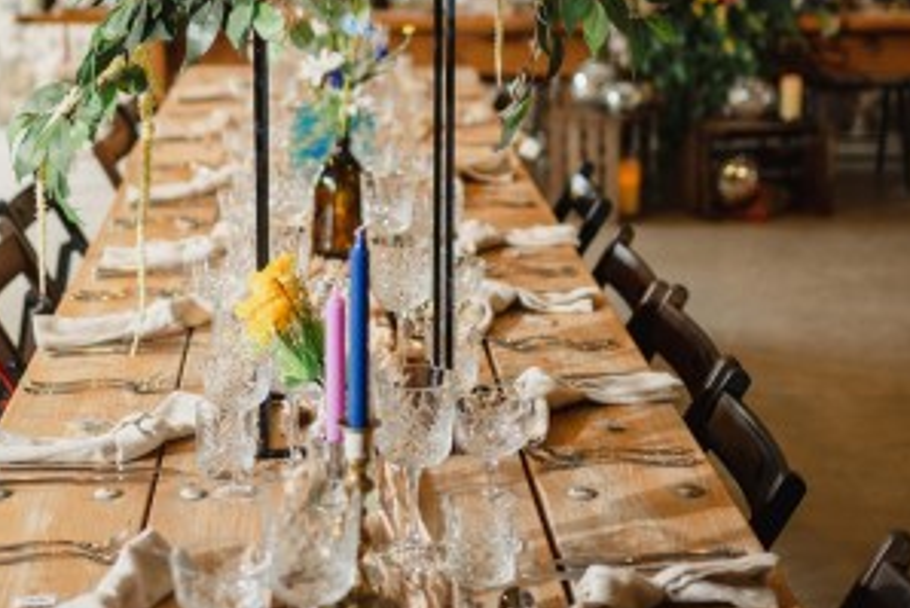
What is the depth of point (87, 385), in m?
2.727
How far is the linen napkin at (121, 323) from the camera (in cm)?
297.9
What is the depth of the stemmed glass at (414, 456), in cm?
214.5
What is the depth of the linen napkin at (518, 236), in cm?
361.9
